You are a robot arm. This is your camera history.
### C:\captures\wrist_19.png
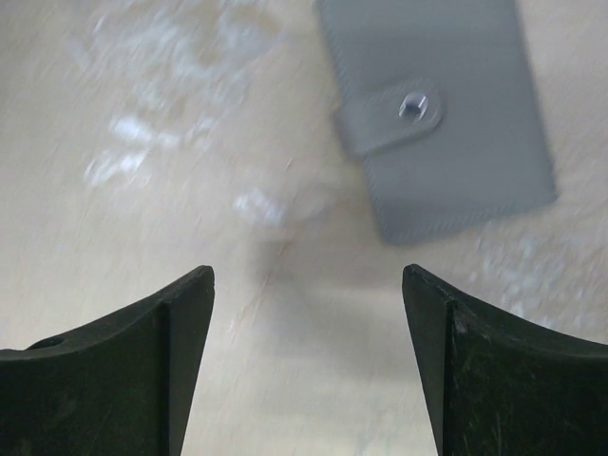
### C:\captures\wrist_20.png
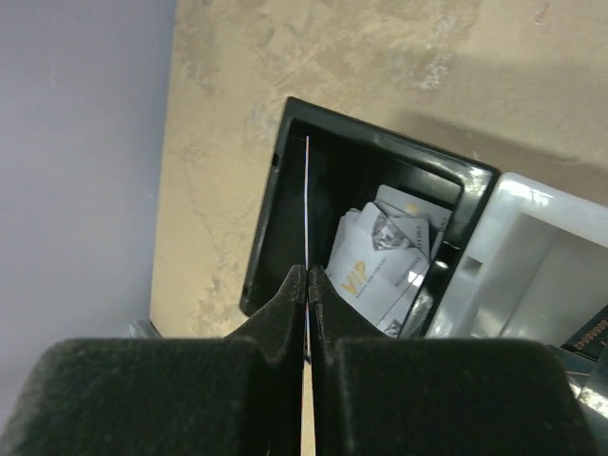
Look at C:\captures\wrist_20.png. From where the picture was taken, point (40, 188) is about 467 mm away.
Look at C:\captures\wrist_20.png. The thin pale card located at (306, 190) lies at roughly 228 mm from the camera.
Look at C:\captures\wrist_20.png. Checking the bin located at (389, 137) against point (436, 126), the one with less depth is the bin located at (389, 137).
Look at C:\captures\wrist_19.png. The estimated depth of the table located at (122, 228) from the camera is 182 mm.
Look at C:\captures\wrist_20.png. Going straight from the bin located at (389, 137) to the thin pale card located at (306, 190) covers 82 mm.
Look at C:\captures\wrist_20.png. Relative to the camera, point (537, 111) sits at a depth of 184 mm.
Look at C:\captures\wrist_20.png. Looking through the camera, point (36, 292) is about 516 mm away.
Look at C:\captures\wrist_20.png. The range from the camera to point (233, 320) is 412 mm.
